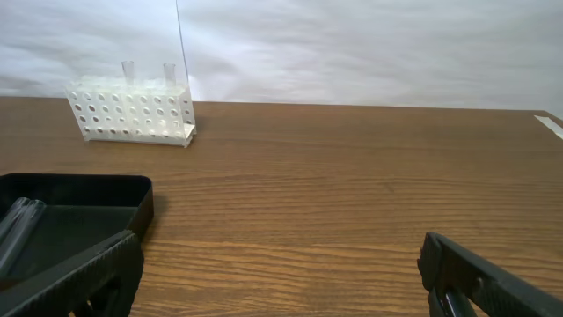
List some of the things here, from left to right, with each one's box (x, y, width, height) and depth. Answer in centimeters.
1. black plastic tray: [0, 173, 154, 108], 33.7 cm
2. white test tube rack: [65, 61, 131, 86], 44.6 cm
3. clear test tube: [164, 63, 12, 23], 57.8 cm

